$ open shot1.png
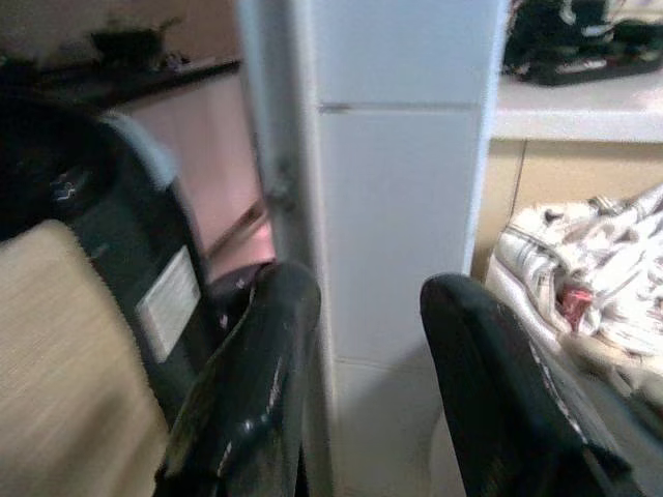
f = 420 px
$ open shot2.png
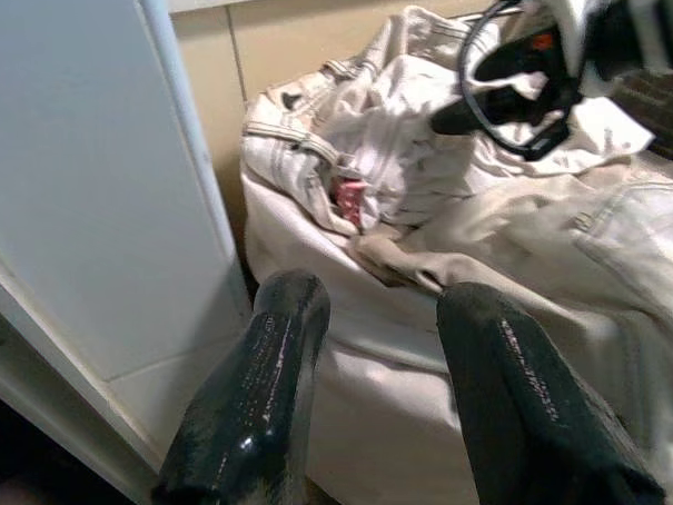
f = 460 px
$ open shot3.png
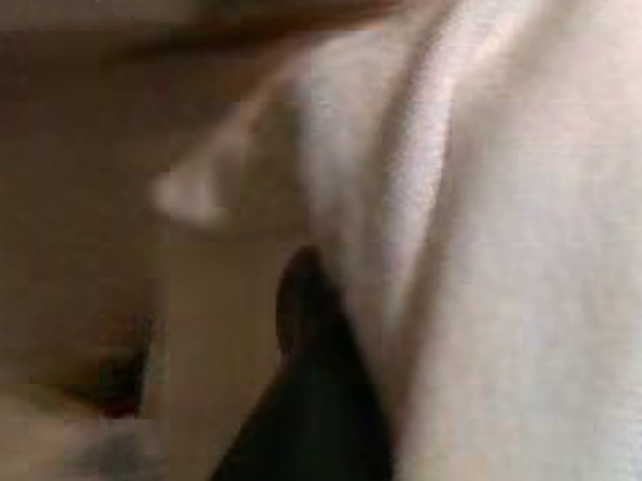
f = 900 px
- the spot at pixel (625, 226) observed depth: 0.059 metres
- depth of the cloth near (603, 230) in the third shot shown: 0.059 metres
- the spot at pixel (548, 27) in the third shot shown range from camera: 0.072 metres
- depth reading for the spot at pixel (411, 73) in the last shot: 0.072 metres
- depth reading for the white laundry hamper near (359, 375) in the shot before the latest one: 0.290 metres
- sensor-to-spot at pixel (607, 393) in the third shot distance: 0.056 metres
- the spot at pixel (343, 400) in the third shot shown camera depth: 0.064 metres
